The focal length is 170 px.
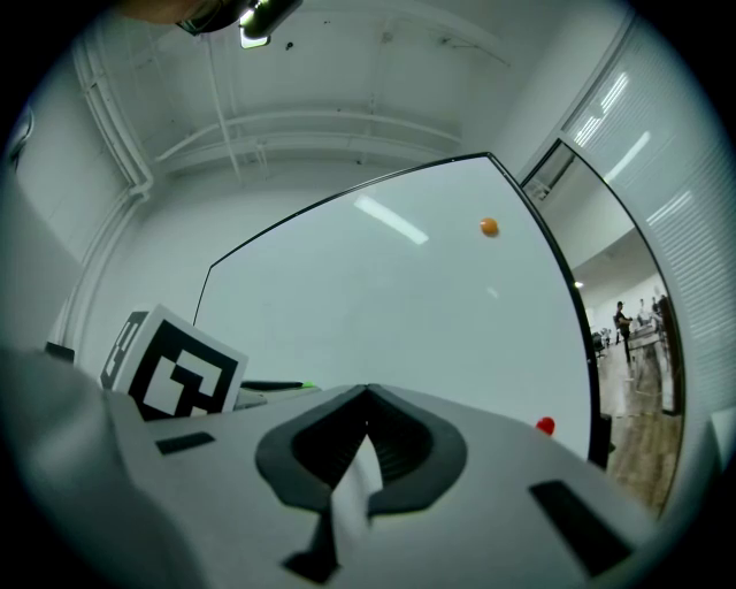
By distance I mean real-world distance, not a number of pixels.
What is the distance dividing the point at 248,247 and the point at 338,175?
154.2 centimetres

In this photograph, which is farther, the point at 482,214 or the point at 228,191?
the point at 228,191

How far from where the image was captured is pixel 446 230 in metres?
0.279

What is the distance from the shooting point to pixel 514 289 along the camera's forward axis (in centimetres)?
20.6

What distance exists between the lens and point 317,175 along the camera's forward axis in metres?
1.544

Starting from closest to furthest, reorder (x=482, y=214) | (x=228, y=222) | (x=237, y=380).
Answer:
(x=237, y=380) → (x=482, y=214) → (x=228, y=222)

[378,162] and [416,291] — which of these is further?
[378,162]

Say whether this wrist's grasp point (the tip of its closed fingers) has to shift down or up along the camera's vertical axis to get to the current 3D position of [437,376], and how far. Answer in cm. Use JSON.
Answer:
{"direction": "down", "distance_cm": 5.4}

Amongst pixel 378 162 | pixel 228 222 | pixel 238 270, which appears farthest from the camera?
pixel 378 162

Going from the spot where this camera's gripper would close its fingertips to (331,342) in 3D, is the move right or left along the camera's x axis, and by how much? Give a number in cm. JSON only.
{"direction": "left", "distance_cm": 5.6}

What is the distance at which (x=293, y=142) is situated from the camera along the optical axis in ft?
4.049

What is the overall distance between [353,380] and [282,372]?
0.155m

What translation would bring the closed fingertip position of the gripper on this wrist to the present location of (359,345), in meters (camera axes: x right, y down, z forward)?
(-0.008, 0.025, 0.160)

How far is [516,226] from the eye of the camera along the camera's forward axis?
0.759ft

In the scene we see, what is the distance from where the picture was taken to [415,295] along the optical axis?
26.2cm

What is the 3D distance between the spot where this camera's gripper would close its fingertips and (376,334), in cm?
15.8

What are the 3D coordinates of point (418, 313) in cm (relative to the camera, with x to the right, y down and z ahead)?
(7.3, 2.5, 25.1)

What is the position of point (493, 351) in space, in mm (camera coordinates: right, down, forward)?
(164, 72, 193)

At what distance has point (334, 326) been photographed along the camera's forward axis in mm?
296

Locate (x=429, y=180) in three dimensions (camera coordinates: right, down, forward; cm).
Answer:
(13.6, -26.2, 33.6)

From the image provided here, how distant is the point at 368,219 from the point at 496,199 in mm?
262

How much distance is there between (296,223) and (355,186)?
20.0cm

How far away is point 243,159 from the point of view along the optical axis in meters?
1.351

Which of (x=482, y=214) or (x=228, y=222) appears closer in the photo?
(x=482, y=214)

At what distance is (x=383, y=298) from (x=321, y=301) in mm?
123

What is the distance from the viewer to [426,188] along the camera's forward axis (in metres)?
0.331

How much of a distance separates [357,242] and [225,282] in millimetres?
529
